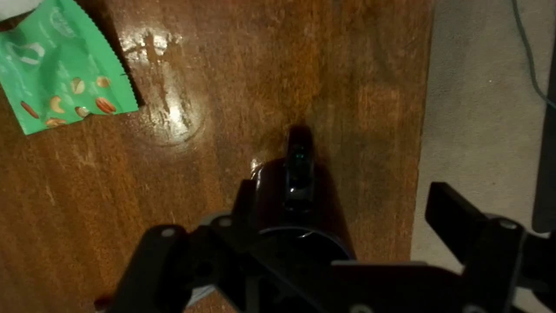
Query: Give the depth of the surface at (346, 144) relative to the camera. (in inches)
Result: 10.1 inches
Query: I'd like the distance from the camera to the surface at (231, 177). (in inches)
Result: 10.7 inches
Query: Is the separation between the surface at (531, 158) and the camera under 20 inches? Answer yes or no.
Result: no
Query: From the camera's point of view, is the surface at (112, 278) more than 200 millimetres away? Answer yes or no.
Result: yes
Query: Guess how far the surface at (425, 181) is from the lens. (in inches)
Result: 44.0 inches
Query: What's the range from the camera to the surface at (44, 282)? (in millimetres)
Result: 324 millimetres
